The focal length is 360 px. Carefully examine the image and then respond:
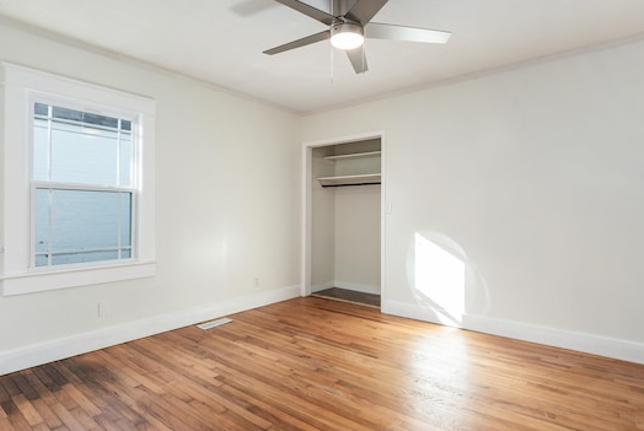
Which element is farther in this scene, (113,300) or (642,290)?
(113,300)

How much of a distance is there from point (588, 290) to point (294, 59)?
3.41 metres

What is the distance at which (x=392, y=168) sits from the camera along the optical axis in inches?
170

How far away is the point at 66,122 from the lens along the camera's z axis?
10.6ft

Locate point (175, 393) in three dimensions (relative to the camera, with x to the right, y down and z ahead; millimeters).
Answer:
(-987, 1205, 2521)

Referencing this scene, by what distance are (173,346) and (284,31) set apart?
293cm

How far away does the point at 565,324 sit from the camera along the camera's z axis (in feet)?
10.4

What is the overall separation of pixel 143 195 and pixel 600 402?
4065 millimetres

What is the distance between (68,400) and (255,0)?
116 inches

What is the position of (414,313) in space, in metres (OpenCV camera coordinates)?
(1.09, 1.14, 4.15)

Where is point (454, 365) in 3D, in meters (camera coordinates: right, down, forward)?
(1.08, 1.22, 2.88)

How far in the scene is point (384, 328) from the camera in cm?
383

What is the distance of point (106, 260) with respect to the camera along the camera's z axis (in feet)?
11.3

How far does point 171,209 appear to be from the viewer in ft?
12.7

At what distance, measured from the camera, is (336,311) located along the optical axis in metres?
4.51

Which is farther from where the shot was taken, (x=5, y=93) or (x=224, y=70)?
(x=224, y=70)

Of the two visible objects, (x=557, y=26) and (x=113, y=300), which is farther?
(x=113, y=300)

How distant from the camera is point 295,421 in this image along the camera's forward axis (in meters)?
2.15

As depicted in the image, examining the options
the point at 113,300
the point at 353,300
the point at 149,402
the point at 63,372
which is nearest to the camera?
the point at 149,402

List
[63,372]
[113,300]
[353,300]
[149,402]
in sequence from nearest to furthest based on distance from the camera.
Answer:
[149,402]
[63,372]
[113,300]
[353,300]

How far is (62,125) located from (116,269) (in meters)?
1.34

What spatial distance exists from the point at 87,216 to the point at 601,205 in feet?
14.9

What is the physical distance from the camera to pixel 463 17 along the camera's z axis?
2609 mm
